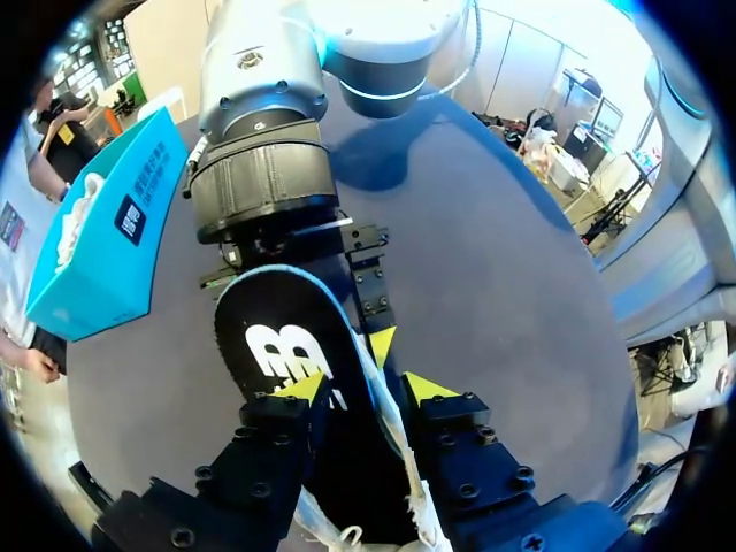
The black insole at (281,345) is how far from pixel (505,316)? Answer in centimetres.
22.8 centimeters
Could you check which is nearer to the camera, pixel (459,212) or the black insole at (281,345)?
The black insole at (281,345)
Is pixel (505,316) at less than 10 centimeters from the camera? Write 1 for yes and 0 for no.
0
depth of pixel (178,288)
Answer in centimetres.
23.5 centimeters
Work out whether pixel (499,396) or pixel (298,79) is the more distant one.
Pixel (499,396)
Is pixel (324,105) less than 7 centimeters away from where the picture was taken? Write 1 for yes and 0 for no.
0
Give me the range from the camera to pixel (527,350). Answer in centimetres.
21.1 centimeters
